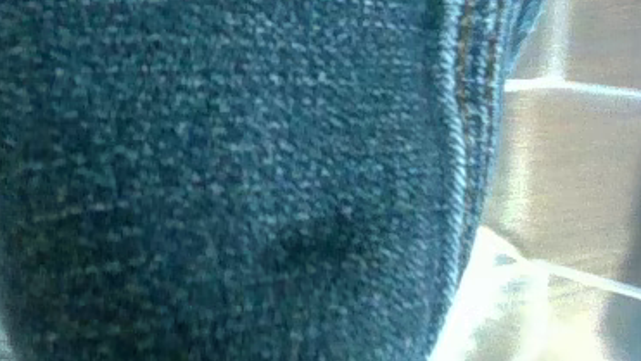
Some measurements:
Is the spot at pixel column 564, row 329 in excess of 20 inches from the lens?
no
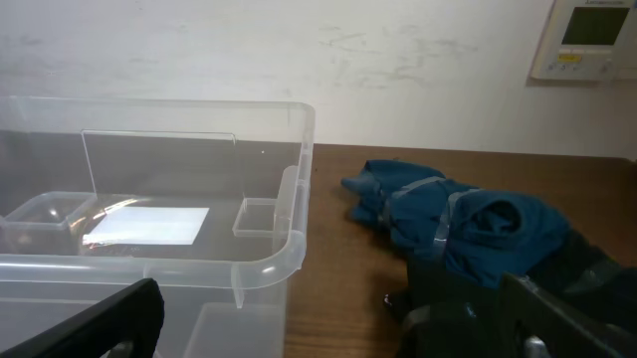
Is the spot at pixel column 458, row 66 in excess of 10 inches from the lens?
yes
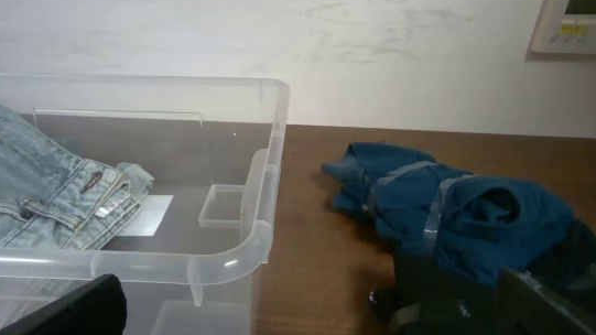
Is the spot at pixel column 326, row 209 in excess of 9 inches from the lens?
yes
